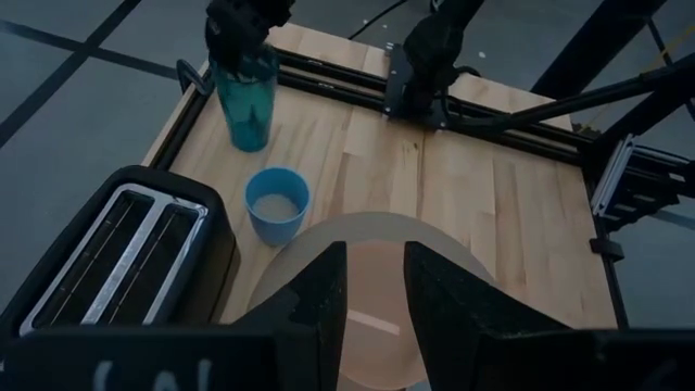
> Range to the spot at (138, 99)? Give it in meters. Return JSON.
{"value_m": 1.601}
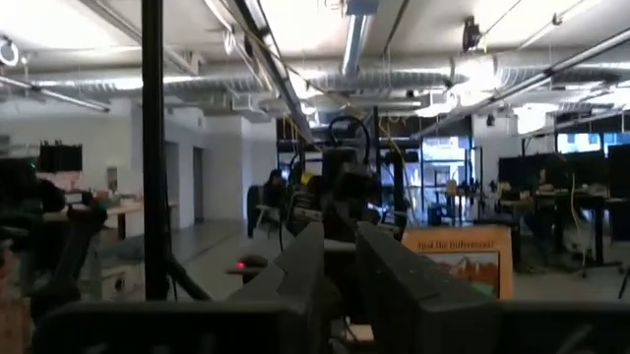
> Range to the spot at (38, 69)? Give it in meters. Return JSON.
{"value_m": 4.026}
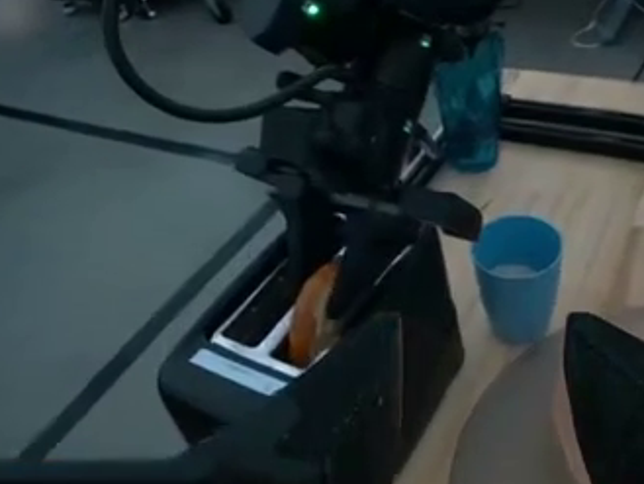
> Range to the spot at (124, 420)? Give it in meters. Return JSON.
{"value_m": 1.707}
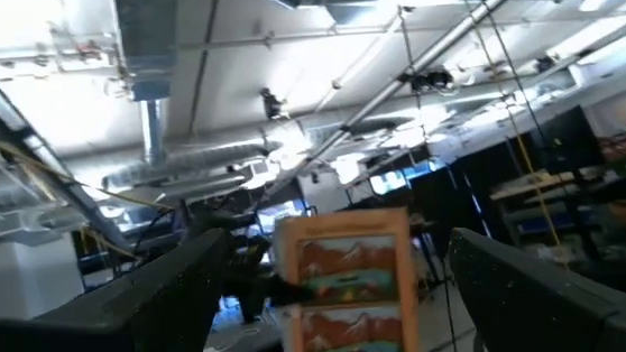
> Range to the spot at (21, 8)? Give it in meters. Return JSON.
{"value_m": 2.068}
